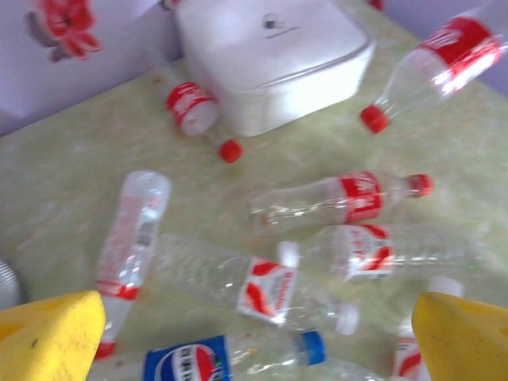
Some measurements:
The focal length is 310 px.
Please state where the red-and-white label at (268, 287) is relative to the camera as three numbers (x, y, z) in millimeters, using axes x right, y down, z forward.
(15, 98, 312)
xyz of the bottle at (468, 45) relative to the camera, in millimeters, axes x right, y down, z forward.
(197, -133, 284)
